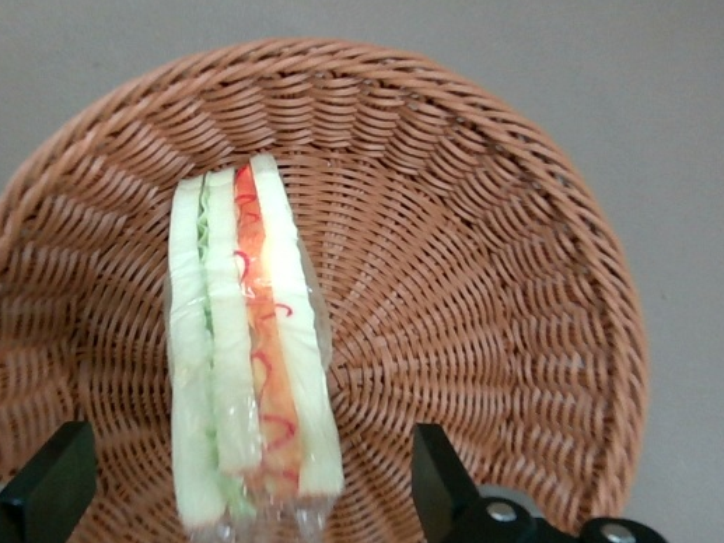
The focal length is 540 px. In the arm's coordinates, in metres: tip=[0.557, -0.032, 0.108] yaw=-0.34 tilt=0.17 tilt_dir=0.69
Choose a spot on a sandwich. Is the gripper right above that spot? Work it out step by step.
Sandwich: pixel (251, 349)
Where the gripper would land: (257, 432)
Offset right in the picture ≈ -0.002 m
Offset up in the picture ≈ 0.023 m
Picture right, in the arm's axes = (cos(yaw), sin(yaw)) = (cos(-0.34), sin(-0.34)) = (0.943, -0.333)
Picture up, in the arm's axes = (-sin(yaw), cos(yaw)) = (0.333, 0.943)
Move = offset right × picture right + offset up × picture up = -0.002 × (0.943, -0.333) + 0.023 × (0.333, 0.943) = (0.006, 0.022) m
New position = tip + move = (0.557, -0.032) + (0.006, 0.022) = (0.563, -0.010) m
Distance to move = √(0.006² + 0.022²) = 0.023 m
Lined up (within 0.02 m)? 0.023 ≥ 0.02, so no
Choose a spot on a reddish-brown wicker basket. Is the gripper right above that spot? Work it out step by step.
Reddish-brown wicker basket: pixel (504, 279)
Where the gripper would land: (257, 432)
Offset right in the picture ≈ 0.125 m
Offset up in the picture ≈ 0.040 m
Picture right, in the arm's axes = (cos(yaw), sin(yaw)) = (cos(-0.34), sin(-0.34)) = (0.943, -0.333)
Picture up, in the arm's axes = (-sin(yaw), cos(yaw)) = (0.333, 0.943)
Move = offset right × picture right + offset up × picture up = 0.125 × (0.943, -0.333) + 0.040 × (0.333, 0.943) = (0.131, -0.004) m
New position = tip + move = (0.557, -0.032) + (0.131, -0.004) = (0.688, -0.036) m
Distance to move = √(0.131² + (-0.004)²) = 0.131 m
Lined up (within 0.02 m)? 0.131 ≥ 0.02, so no
